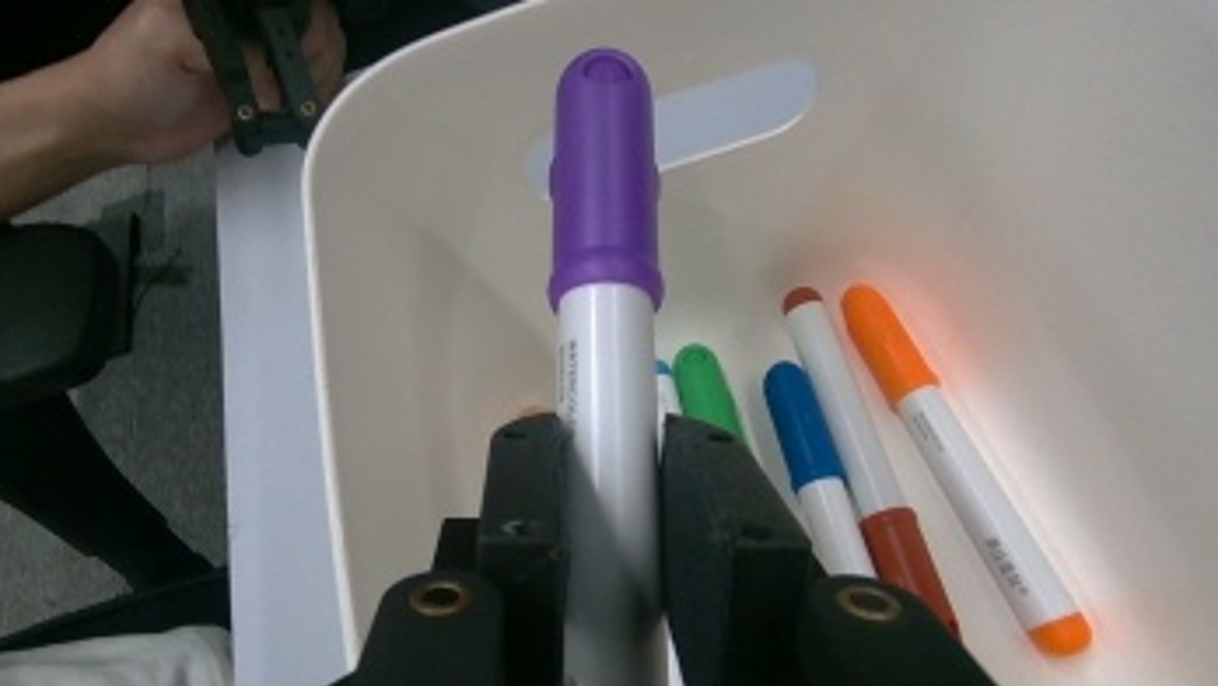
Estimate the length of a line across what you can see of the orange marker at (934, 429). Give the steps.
Real span ≈ 13.1 cm
Opposite edges: (851, 293), (1073, 654)
Apparent span = √((1073 - 851)² + (654 - 293)²) = 424 px
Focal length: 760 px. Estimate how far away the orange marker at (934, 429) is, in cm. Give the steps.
Depth = focal length · real span / apparent span = 760 · 13.1 / 424 = 23.5 cm
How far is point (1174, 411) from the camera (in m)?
0.18
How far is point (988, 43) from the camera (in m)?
0.19
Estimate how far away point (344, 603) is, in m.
0.11
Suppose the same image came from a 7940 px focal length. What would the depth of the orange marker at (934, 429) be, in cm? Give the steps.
Depth = focal length · real span / apparent span = 7940 · 13.1 / 424 = 245.3 cm
